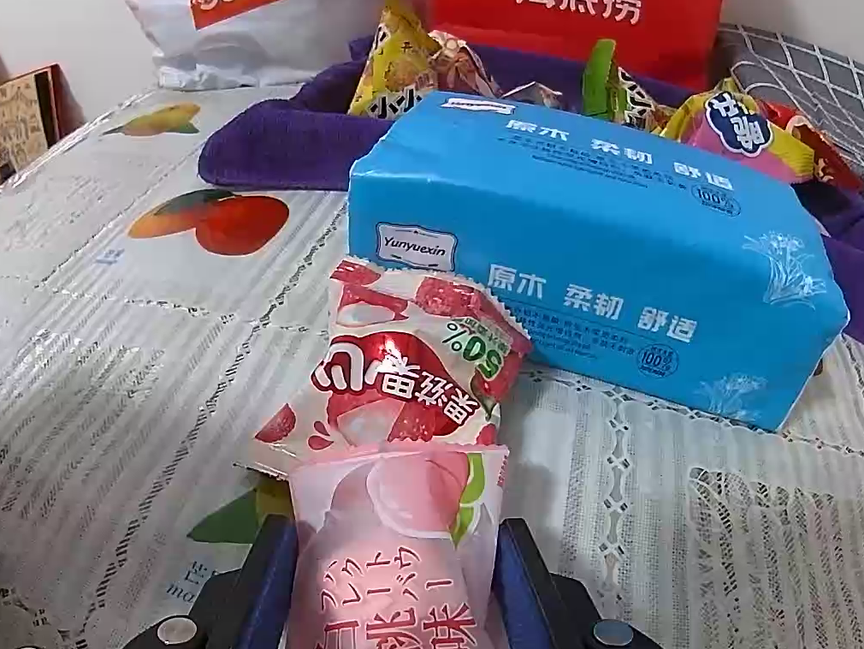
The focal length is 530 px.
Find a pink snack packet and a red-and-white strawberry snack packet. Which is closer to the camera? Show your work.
Pink snack packet: at (396, 646), depth ≈ 9.2 cm
Red-and-white strawberry snack packet: at (425, 353), depth ≈ 13.4 cm
Compare the depths: 9.2 < 13.4
Closer: pink snack packet
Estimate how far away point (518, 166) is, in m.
0.136
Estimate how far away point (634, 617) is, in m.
0.110
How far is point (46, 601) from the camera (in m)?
0.109
